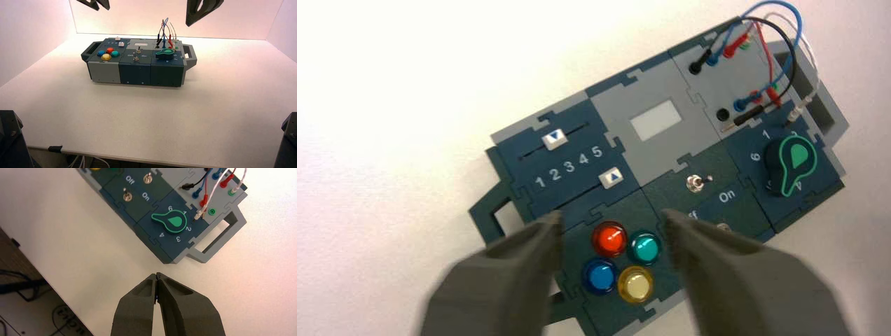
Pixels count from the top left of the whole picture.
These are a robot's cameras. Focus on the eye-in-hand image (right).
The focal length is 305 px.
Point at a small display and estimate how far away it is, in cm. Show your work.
Position in the image: (660, 121)
Edge pixels: (650, 109), (662, 131)
Size in the image = √((662 − 650)² + (131 − 109)²) = 25 px
Actual size ≈ 2.6 cm
Distance = focal length × actual size ÷ size in the image = 305 × 2.6 ÷ 25 = 31.7 cm
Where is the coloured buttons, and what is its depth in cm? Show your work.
Position in the image: (610, 240)
Edge pixels: (610, 220), (610, 257)
Size in the image = 257 − 220 = 37 px
Actual size ≈ 3.2 cm
Distance = focal length × actual size ÷ size in the image = 305 × 3.2 ÷ 37 = 26.4 cm
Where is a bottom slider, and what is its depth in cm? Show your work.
Position in the image: (612, 178)
Edge pixels: (601, 183), (620, 172)
Size in the image = √((620 − 601)² + (183 − 172)²) = 22 px
Actual size ≈ 2.0 cm
Distance = focal length × actual size ÷ size in the image = 305 × 2.0 ÷ 22 = 27.7 cm
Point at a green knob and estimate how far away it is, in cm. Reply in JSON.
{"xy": [793, 164], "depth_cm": 29.2}
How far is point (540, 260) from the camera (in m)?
0.102
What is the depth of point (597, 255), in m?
0.274
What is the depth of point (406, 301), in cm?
32.4
